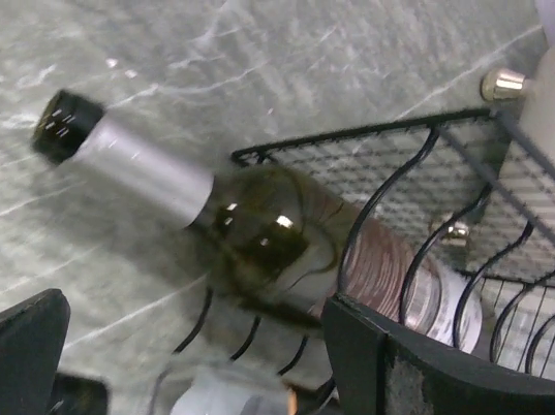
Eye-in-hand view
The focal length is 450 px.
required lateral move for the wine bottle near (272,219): right
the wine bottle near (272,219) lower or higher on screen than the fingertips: higher
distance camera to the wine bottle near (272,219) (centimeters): 19.4
